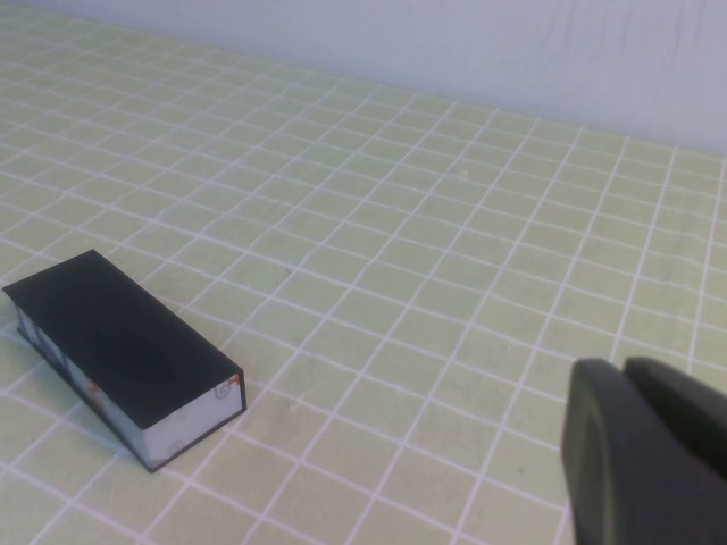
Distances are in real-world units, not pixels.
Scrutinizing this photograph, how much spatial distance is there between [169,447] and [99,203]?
11.77 inches

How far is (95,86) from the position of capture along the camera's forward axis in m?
0.799

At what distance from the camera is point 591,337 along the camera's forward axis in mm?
496

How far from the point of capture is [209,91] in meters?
0.802

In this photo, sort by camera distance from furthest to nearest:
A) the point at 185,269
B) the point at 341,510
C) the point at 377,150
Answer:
the point at 377,150, the point at 185,269, the point at 341,510

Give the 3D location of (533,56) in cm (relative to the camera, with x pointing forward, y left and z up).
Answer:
(74.4, -18.4, 24.8)

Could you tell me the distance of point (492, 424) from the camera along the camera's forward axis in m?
0.431

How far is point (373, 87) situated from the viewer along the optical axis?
2.721ft

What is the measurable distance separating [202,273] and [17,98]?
39.7cm

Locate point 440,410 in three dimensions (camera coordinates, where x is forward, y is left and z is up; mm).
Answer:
(437, -50, -78)

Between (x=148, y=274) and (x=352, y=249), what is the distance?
0.533 feet

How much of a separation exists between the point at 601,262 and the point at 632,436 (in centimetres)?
52.3

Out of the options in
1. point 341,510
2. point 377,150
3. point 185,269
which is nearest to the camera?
point 341,510

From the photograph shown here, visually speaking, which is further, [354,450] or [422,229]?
[422,229]

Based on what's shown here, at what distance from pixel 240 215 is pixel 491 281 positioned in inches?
8.82

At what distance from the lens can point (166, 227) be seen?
58.3 cm

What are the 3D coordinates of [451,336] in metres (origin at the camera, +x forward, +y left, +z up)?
(0.491, -0.064, -0.035)

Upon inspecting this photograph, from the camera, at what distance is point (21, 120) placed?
2.373 ft

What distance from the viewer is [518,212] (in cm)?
62.3

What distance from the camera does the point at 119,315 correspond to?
43.8 cm

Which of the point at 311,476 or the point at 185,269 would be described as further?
the point at 185,269

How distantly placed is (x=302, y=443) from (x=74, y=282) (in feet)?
0.623
